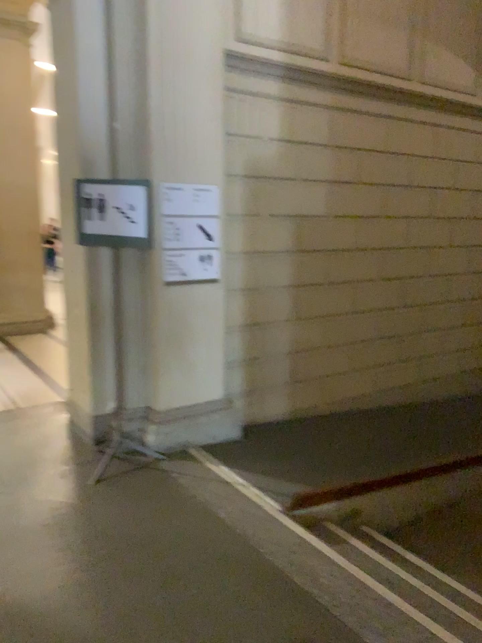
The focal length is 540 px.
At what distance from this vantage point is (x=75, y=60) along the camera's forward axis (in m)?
3.46

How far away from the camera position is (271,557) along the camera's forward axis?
2516mm

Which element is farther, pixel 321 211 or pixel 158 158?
pixel 321 211

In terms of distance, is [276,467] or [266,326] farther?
[266,326]

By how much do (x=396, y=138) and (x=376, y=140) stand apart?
25 cm

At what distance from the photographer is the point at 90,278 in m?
3.76

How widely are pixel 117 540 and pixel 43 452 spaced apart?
127 cm

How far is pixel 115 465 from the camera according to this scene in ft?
11.3

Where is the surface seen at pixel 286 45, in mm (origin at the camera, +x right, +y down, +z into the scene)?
(335, -2078, 4062)

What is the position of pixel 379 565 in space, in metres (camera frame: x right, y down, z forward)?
(0.69, 1.24, 2.71)

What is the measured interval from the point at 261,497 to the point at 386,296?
8.40ft

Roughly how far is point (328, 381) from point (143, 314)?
1.97 meters

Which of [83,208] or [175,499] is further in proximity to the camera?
[83,208]

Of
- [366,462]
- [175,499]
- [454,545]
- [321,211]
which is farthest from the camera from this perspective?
[321,211]

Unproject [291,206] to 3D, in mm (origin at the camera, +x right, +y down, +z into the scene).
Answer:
(396, -914, 4316)

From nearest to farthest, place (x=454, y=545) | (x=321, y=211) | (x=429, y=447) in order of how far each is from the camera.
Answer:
(x=454, y=545) → (x=429, y=447) → (x=321, y=211)

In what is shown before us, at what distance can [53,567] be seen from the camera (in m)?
2.45

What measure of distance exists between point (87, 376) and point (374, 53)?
3600mm

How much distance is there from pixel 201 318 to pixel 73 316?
3.15 feet

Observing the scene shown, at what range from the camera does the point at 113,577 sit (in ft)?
7.81

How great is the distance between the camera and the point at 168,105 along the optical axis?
11.3ft

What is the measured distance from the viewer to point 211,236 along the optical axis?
375 cm

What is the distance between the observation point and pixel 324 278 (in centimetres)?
463
